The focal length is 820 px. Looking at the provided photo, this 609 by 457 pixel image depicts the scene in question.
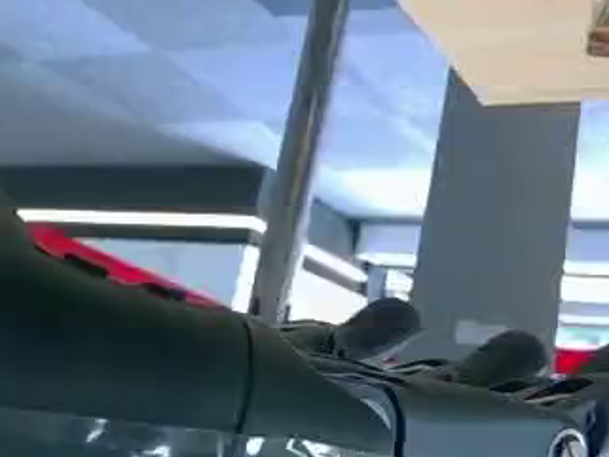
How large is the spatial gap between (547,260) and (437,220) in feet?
0.519

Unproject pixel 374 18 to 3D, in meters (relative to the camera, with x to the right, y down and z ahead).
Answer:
(0.168, -0.502, 1.946)

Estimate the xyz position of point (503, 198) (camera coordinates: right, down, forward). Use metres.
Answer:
(0.267, -0.039, 1.082)

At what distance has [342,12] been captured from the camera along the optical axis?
158.0cm

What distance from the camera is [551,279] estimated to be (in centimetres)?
102.9

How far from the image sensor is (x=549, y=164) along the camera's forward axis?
3.535 feet

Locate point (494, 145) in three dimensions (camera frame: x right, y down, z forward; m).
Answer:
(0.261, -0.114, 1.109)

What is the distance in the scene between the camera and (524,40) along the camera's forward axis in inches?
19.78

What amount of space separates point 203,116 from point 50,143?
0.844 meters

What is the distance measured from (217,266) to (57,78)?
88.6 centimetres

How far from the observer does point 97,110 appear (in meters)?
2.942

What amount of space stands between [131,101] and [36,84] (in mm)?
289

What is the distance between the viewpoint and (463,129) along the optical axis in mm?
1129

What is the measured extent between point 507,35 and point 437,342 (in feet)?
2.010

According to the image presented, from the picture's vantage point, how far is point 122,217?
11.103 ft

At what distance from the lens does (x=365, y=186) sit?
10.250ft

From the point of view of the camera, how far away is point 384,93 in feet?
7.620
